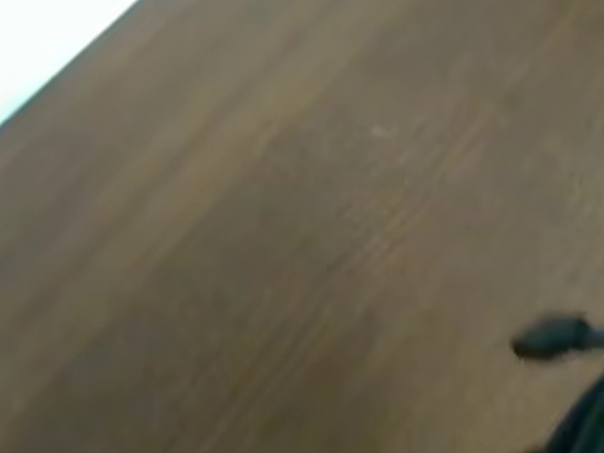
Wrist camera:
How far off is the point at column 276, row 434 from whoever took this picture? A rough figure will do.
38 centimeters
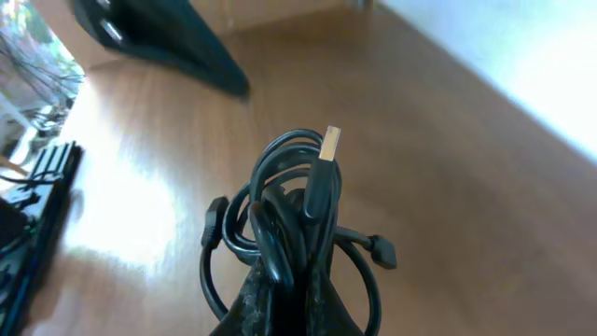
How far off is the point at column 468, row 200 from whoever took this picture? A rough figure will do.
38 centimeters
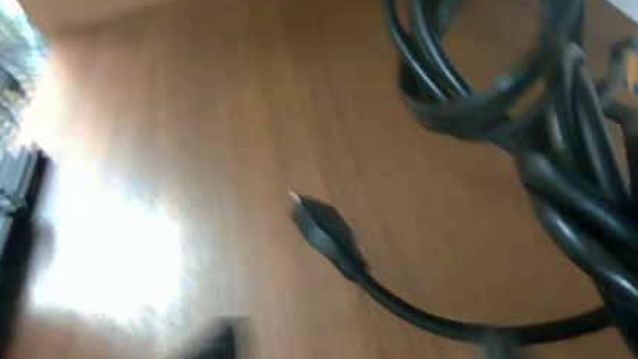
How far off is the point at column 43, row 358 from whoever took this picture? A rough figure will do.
43 centimeters
